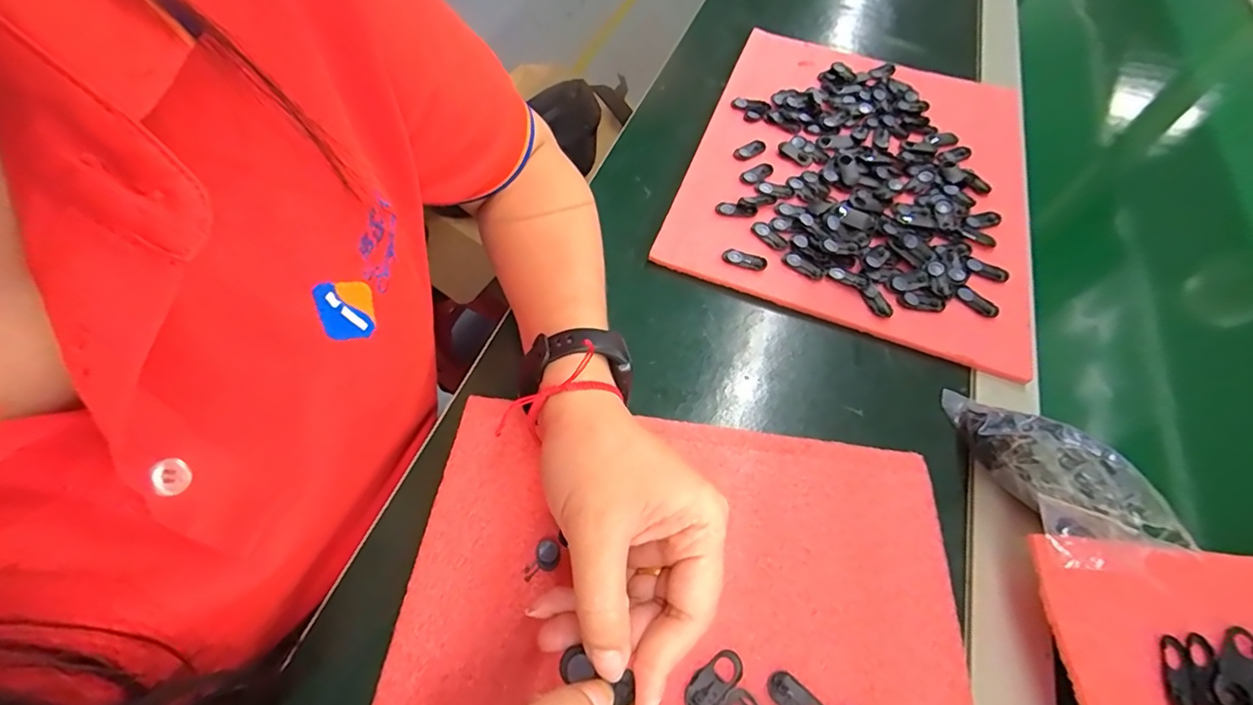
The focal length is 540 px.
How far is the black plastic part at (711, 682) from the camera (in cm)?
23.9
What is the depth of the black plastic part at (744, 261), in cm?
38.3
